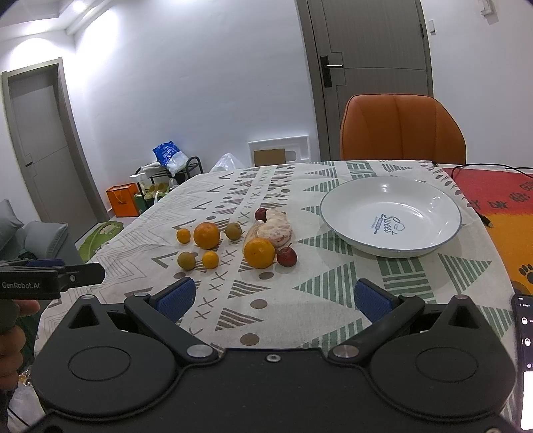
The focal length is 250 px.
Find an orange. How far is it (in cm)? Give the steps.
Location: (260, 253)
Endpoints: (251, 240), (268, 266)
Span in the image = √((268 − 251)² + (266 − 240)²) = 31 px
Real span ≈ 4.0 cm
Depth = focal length × real span / span in the image = 250 × 4.0 / 31 = 32.3 cm
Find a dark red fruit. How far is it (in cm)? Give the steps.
Location: (287, 257)
Endpoints: (282, 248), (291, 266)
Span in the image = √((291 − 282)² + (266 − 248)²) = 20 px
Real span ≈ 2.6 cm
Depth = focal length × real span / span in the image = 250 × 2.6 / 20 = 32.5 cm
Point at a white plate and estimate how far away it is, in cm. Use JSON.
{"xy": [383, 215], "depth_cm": 36.6}
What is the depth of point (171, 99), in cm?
181.3
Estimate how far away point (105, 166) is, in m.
2.328
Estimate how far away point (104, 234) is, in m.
2.181
